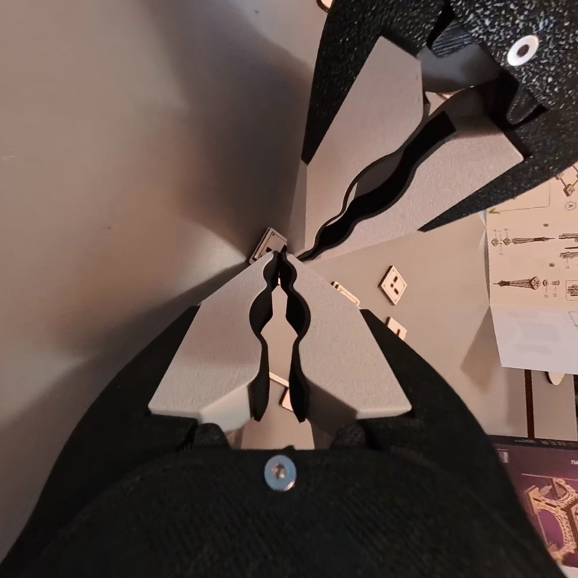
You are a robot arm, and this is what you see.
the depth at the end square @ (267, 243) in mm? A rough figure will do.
159 millimeters.
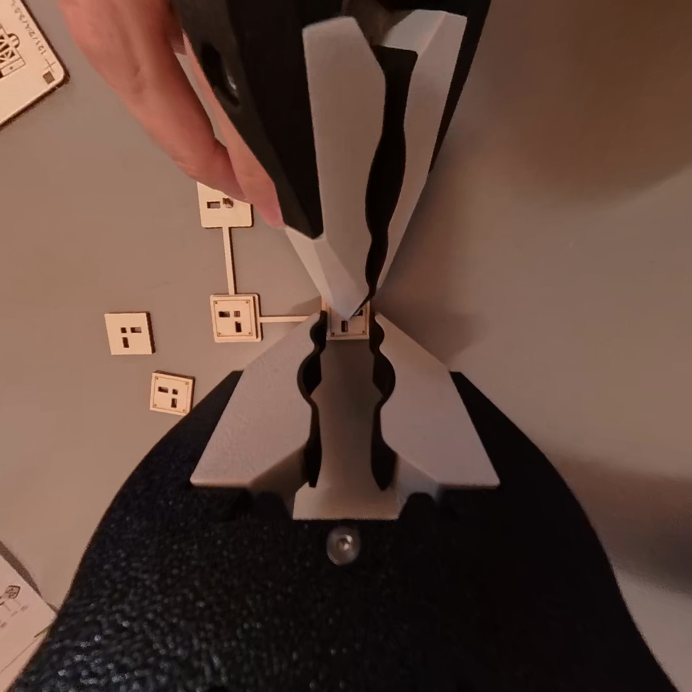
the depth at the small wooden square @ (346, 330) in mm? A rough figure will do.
156 millimeters.
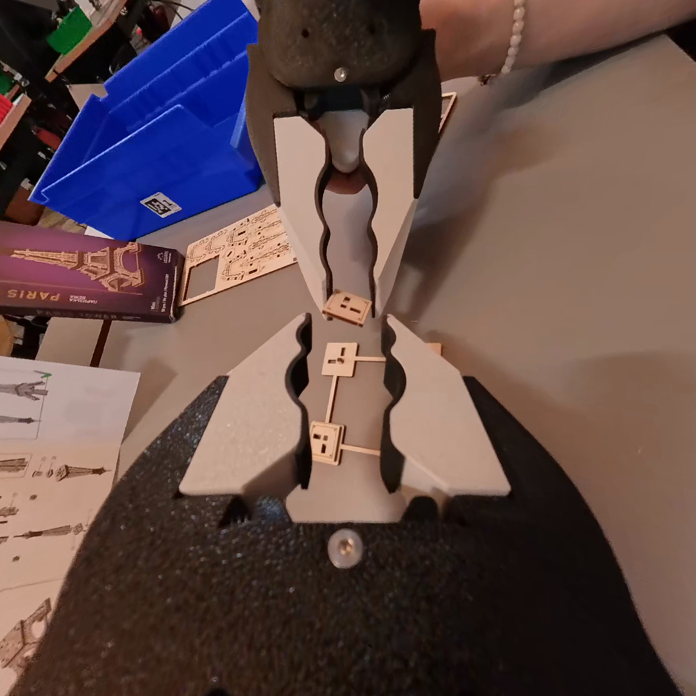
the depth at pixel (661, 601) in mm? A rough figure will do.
115 millimeters.
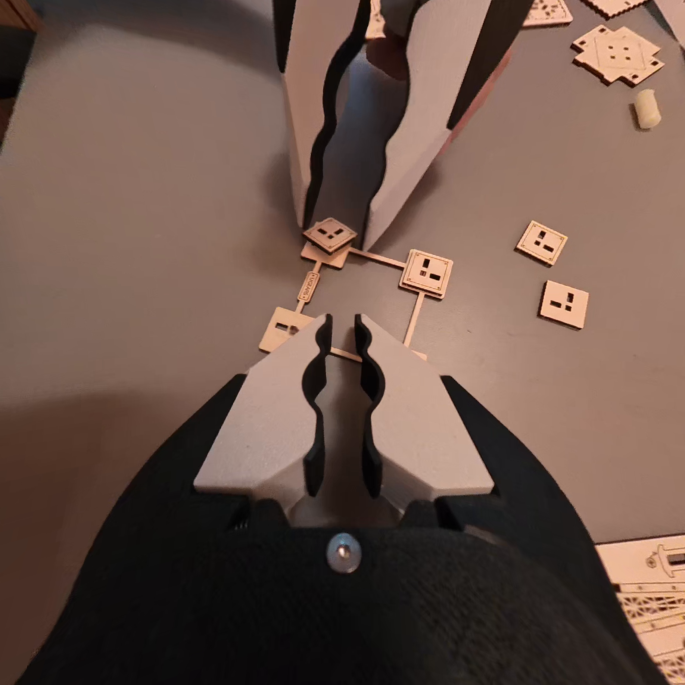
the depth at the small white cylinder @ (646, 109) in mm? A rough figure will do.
199 millimeters.
